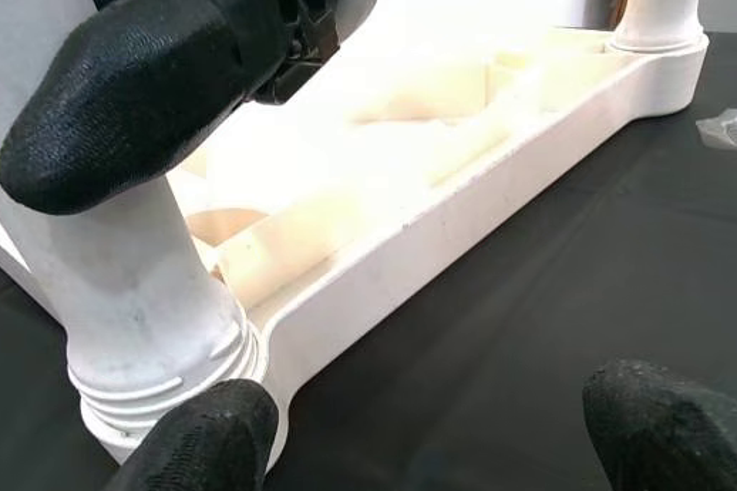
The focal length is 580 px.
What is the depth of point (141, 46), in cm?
9.5
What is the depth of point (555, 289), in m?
0.271
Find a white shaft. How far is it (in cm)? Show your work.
Location: (659, 23)
Opposite edges: (622, 20), (697, 20)
Apparent size = 697 - 622 = 75 px
Physical size ~ 4.5 cm
Distance = focal length * physical size / apparent size = 580 * 4.5 / 75 = 34.8 cm
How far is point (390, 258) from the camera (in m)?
0.242
